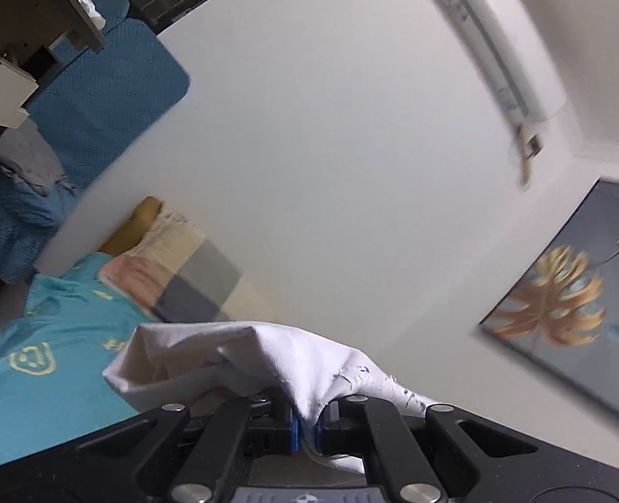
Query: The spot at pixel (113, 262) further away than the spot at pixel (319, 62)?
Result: no
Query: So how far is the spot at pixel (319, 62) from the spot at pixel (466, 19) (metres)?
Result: Looks like 0.74 meters.
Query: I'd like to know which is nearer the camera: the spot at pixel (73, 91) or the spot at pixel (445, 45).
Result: The spot at pixel (73, 91) is in front.
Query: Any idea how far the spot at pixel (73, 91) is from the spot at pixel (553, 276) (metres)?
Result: Close to 1.87 meters.
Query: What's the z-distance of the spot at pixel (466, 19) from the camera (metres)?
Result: It's roughly 1.42 meters from the lens.
